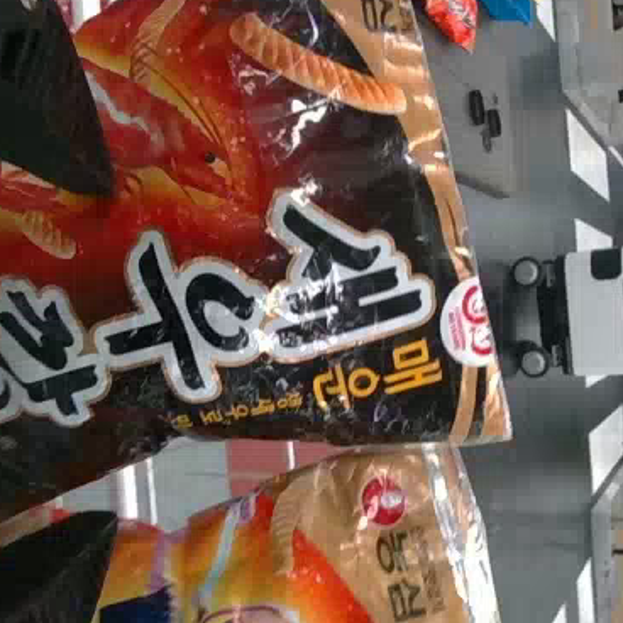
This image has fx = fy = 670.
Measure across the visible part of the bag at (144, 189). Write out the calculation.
Actual size ≈ 12.8 cm
Opposite edges: (105, 10), (199, 435)
Size in the image = √((199 − 105)² + (435 − 10)²) = 435 px
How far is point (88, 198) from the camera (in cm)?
18.3
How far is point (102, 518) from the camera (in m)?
0.162
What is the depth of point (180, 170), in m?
0.179
